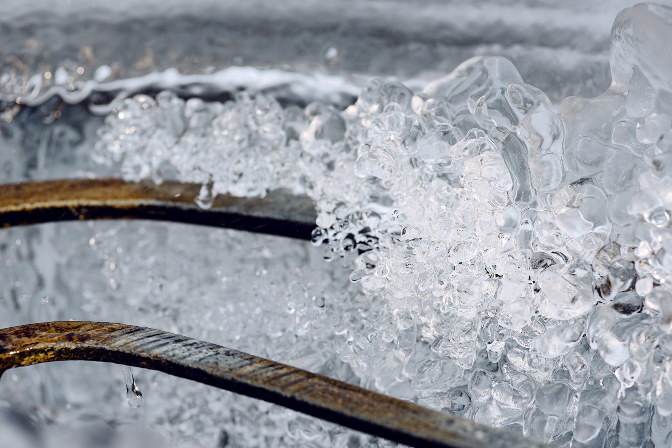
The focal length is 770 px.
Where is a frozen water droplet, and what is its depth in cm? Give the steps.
Pixel: (131, 389)
Edges: (125, 365), (137, 407)
Apparent size = √((137 − 125)² + (407 − 365)²) = 44 px
Real size ≈ 1.1 cm
Depth = focal length × real size ÷ apparent size = 770 × 1.1 ÷ 44 = 19.3 cm
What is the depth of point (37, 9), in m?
0.28
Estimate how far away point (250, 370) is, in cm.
16.3
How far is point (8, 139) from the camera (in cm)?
27.2
